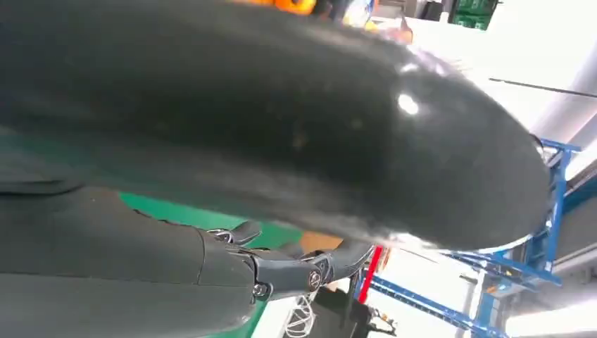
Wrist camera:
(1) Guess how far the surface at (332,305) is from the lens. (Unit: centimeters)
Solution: 91.0 cm.
